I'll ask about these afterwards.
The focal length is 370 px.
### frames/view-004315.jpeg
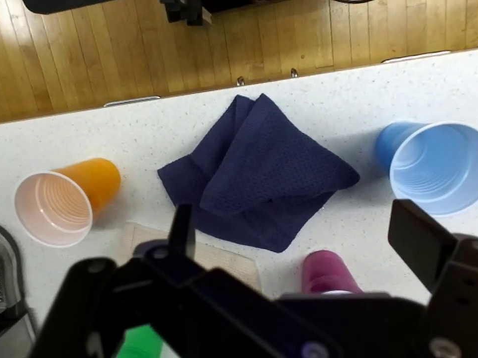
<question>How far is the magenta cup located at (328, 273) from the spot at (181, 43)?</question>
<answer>around 102.1 centimetres</answer>
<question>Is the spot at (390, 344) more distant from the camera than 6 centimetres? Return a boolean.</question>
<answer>true</answer>
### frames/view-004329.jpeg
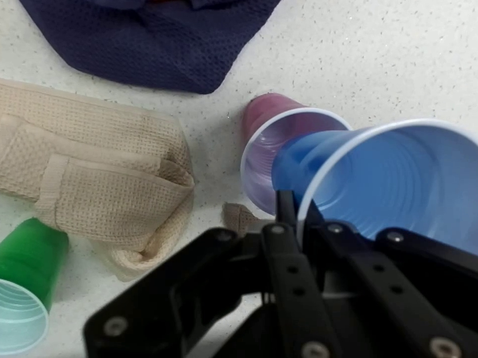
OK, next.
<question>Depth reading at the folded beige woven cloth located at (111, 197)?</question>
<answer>around 34.0 centimetres</answer>
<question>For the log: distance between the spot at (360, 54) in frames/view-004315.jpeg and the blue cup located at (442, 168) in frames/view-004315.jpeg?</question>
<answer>around 90.0 centimetres</answer>
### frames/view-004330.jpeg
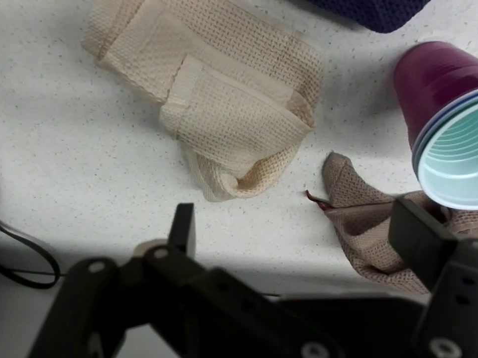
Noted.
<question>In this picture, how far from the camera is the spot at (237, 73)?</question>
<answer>around 32.9 centimetres</answer>
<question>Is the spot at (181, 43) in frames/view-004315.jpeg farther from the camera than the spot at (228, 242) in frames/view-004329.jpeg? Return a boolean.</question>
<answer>true</answer>
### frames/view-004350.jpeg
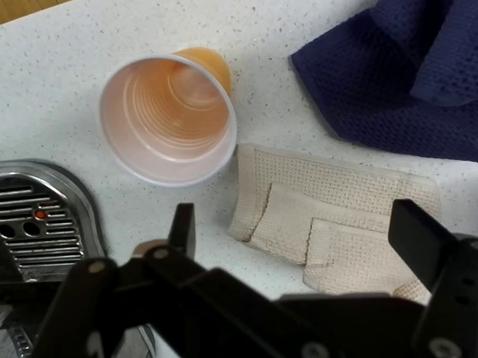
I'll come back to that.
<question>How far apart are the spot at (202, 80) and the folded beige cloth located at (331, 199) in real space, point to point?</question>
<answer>around 17.2 centimetres</answer>
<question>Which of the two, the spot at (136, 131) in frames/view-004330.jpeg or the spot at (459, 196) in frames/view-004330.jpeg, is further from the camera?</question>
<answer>the spot at (136, 131) in frames/view-004330.jpeg</answer>
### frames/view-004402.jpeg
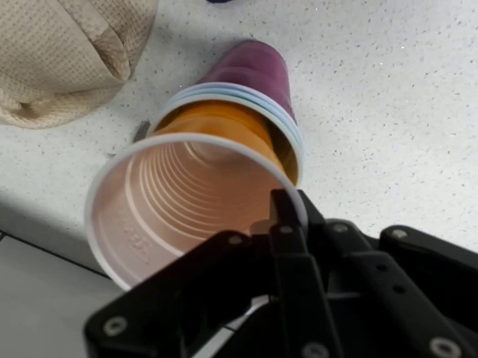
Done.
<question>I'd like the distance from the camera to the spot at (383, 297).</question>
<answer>around 8.8 centimetres</answer>
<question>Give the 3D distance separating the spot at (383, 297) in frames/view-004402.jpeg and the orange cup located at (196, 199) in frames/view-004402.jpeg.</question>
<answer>around 14.1 centimetres</answer>
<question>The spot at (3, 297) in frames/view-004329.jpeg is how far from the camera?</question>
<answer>around 34.4 centimetres</answer>
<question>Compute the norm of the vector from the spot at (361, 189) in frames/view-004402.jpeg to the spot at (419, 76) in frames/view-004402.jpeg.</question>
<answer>around 11.8 centimetres</answer>
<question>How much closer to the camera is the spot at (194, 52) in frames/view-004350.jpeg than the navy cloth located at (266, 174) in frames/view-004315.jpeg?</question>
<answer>12.7 centimetres</answer>
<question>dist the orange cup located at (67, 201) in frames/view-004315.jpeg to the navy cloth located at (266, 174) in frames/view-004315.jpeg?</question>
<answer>around 25.5 centimetres</answer>
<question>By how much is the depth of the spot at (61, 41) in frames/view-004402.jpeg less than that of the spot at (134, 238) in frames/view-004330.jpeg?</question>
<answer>24.3 centimetres</answer>
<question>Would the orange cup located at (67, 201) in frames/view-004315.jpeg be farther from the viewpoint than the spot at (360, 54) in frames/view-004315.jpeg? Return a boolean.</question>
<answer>false</answer>
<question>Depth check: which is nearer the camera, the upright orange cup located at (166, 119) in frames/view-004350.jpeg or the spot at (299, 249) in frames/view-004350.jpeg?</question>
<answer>the upright orange cup located at (166, 119) in frames/view-004350.jpeg</answer>
